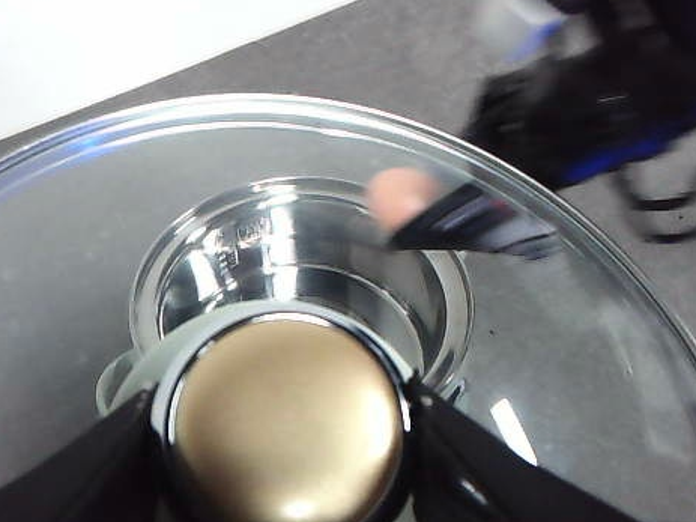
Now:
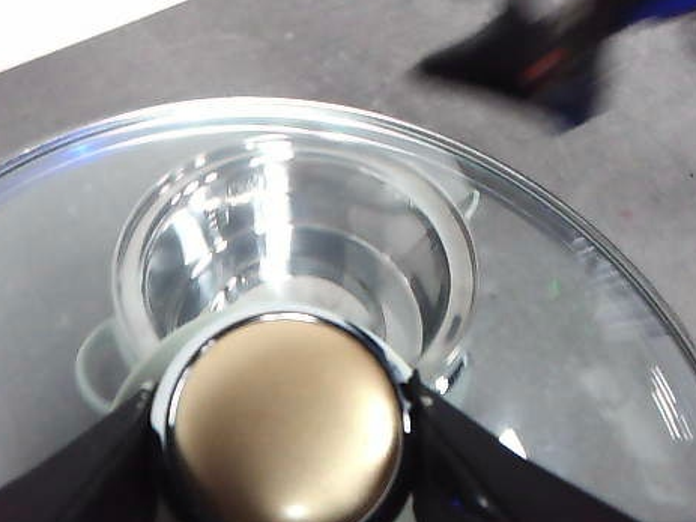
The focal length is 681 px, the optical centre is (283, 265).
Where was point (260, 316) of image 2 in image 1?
moved
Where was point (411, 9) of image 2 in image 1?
[409, 68]
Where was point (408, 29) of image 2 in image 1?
[406, 86]
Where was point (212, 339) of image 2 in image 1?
moved
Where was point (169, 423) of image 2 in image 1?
moved
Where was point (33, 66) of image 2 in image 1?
[55, 126]
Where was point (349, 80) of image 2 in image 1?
hidden
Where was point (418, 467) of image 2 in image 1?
on the gripper
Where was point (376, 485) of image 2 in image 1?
moved
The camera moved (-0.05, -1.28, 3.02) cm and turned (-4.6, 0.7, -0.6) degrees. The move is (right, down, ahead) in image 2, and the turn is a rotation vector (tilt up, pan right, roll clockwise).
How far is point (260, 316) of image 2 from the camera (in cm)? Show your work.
Match in image 1: it moved, so can't triangulate
Estimated depth ≈ 11.6 cm
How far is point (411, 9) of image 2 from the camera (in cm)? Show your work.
Match in image 1: (409, 68)
Lens distortion: small
Corrected for the turn = (409, 68) rotated by (4.6, -0.7, 0.6) degrees = (406, 9)
Shift in x = 406 - 411 = -5 px, too small to triangulate
Estimated depth ≈ 84.3 cm
